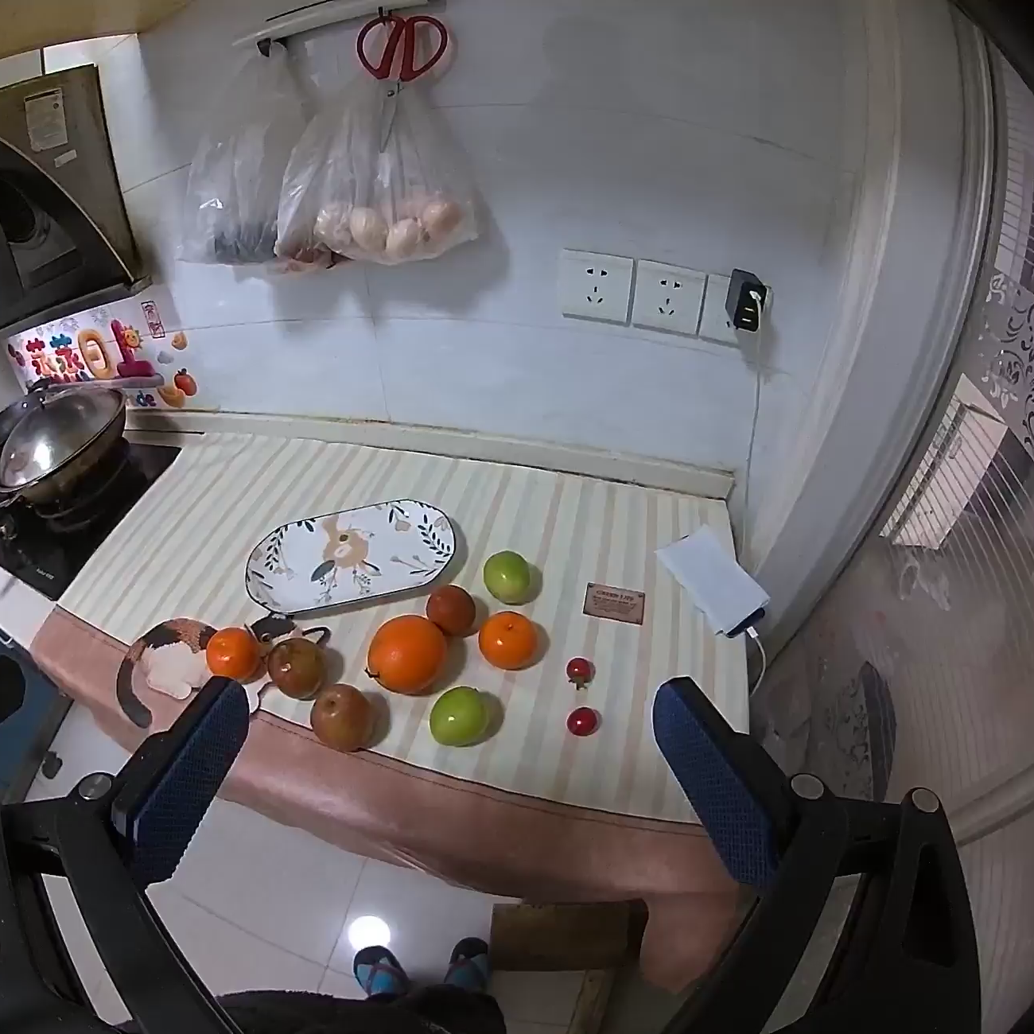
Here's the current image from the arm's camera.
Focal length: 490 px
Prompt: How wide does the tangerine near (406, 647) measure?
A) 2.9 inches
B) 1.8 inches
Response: A

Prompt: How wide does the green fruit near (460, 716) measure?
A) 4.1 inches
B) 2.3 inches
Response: B

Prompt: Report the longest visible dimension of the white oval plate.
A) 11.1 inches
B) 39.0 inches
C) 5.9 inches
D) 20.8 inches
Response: A

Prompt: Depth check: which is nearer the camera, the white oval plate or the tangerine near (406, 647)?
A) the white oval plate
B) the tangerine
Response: B

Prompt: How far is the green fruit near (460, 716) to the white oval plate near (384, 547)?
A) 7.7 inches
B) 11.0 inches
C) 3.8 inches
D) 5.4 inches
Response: B

